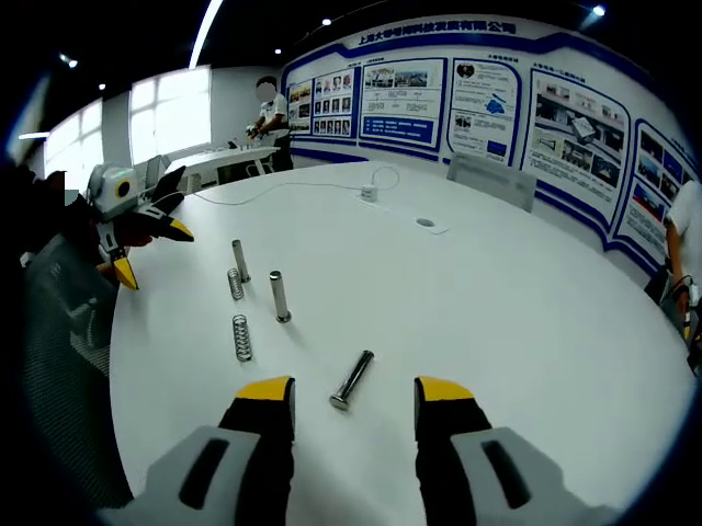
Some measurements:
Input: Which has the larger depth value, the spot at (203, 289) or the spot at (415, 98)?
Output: Probably the spot at (415, 98).
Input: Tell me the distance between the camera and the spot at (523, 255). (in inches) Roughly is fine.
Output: Somewhere near 16 inches.
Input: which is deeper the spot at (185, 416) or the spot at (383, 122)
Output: The spot at (383, 122), by depth.
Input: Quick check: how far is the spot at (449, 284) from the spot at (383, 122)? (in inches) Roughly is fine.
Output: About 105 inches, straight-line.
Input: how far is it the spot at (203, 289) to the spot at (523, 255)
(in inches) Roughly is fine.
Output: roughly 23 inches
